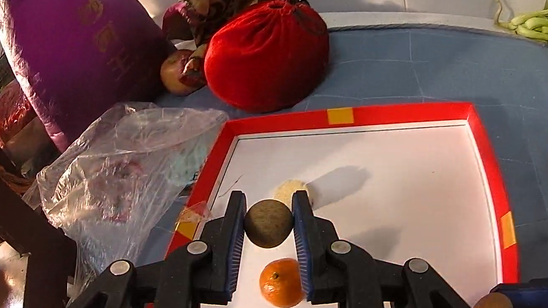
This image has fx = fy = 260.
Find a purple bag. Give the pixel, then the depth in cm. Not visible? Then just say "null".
<79, 37>, 27.2 centimeters
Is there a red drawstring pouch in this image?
Yes
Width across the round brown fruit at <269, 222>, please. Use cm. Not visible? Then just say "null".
Around 2.2 centimeters
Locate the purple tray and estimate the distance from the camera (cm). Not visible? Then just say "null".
null
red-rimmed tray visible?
Yes
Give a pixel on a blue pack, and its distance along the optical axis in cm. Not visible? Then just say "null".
null
